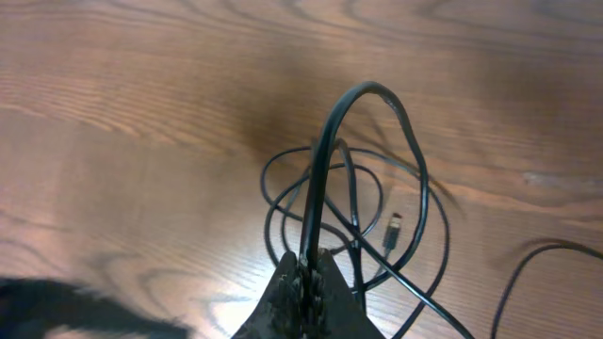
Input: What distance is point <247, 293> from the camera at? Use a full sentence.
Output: Point <247, 293> has a depth from the camera of 42.0 cm.
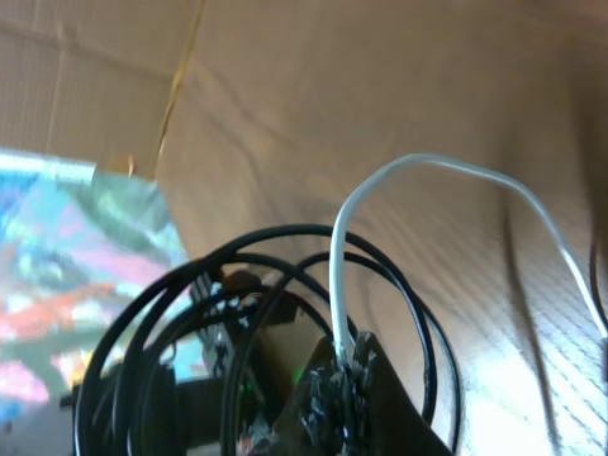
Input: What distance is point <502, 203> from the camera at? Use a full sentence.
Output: Point <502, 203> has a depth from the camera of 23.9 cm.
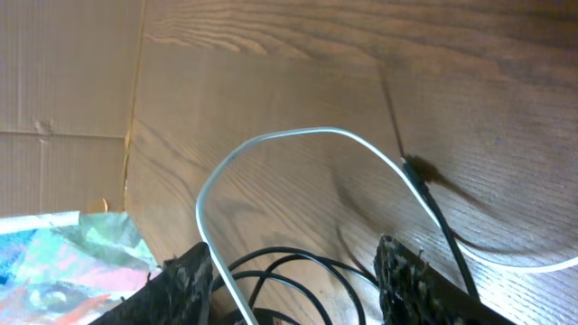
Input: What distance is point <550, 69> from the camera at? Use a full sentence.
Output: Point <550, 69> has a depth from the camera of 16.6 cm.
